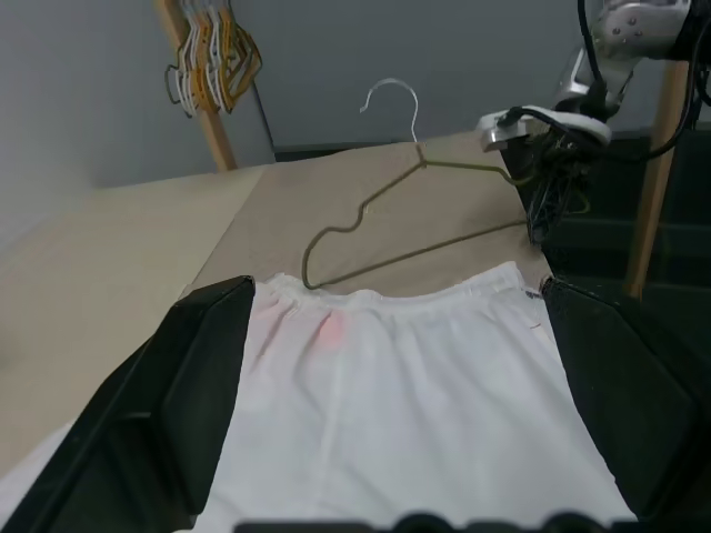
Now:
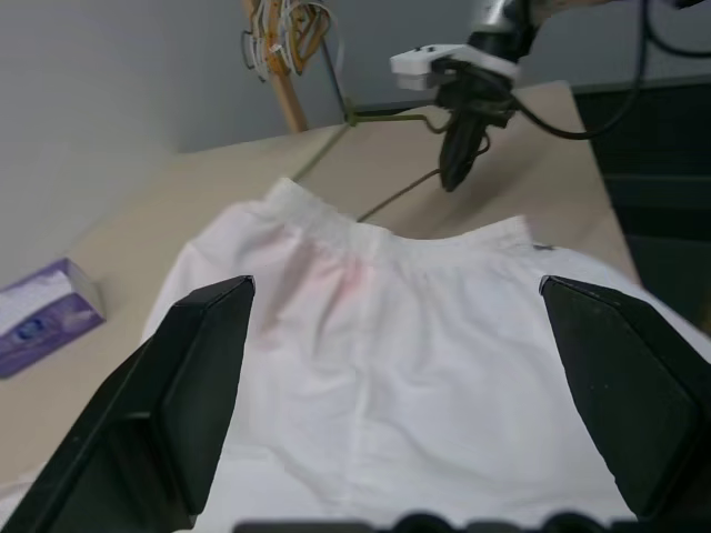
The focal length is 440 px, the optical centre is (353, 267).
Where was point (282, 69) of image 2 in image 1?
[211, 106]
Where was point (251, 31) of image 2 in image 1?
[177, 66]
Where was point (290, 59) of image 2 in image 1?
[219, 96]
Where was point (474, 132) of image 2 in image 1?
moved
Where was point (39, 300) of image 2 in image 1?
out of view
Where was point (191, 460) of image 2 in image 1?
on the gripper
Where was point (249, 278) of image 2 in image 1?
on the gripper
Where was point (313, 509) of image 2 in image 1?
out of view
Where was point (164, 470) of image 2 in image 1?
on the gripper
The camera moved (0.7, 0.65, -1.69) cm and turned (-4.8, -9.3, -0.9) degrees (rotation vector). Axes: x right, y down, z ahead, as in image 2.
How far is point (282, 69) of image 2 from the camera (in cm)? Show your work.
Same point in image 1: (211, 106)
Lens distortion: small
With the camera's turn undone = (211, 106) rotated by (4.8, 9.3, 0.9) degrees = (286, 68)
Parallax in x = 286 − 282 = 4 px, too small to triangulate
Estimated depth ≈ 68.2 cm
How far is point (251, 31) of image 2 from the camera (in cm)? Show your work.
Same point in image 1: (177, 66)
Lens distortion: small
With the camera's turn undone = (177, 66) rotated by (4.8, 9.3, 0.9) degrees = (253, 29)
Parallax in x = 253 − 251 = 2 px, too small to triangulate
Estimated depth ≈ 71.4 cm
